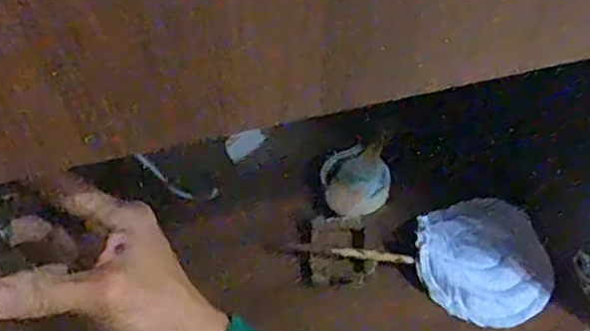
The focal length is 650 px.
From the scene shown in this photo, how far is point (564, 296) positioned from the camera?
79.9 cm

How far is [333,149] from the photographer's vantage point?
775mm

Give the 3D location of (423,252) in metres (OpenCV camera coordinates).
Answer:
(0.143, 0.098, 0.706)

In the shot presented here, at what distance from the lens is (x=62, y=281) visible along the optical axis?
1.112 ft

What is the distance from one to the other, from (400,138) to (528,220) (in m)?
0.182

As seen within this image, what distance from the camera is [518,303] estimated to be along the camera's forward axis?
27.76 inches

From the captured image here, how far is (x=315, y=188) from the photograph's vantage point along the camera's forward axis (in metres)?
0.774

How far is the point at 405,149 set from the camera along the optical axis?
78.9 centimetres

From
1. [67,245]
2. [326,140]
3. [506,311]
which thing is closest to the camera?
[67,245]

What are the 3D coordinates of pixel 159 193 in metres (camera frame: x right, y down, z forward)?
(-0.157, 0.033, 0.776)

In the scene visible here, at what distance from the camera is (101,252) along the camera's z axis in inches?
14.27

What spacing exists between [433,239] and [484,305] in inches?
3.69

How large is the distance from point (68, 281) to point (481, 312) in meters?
0.491

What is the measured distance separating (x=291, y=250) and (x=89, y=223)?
0.425 meters

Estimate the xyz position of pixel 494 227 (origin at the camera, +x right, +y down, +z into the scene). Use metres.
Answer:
(0.233, 0.072, 0.732)

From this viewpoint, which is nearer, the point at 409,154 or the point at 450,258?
the point at 450,258

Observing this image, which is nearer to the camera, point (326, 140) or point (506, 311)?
point (506, 311)

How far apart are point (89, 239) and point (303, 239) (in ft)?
1.398

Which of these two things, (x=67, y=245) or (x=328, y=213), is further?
(x=328, y=213)

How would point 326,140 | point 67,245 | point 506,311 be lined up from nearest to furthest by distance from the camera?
point 67,245, point 506,311, point 326,140

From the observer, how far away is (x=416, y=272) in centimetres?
71.4

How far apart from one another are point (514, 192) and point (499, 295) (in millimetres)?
121

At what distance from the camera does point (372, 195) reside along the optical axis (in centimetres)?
78.6
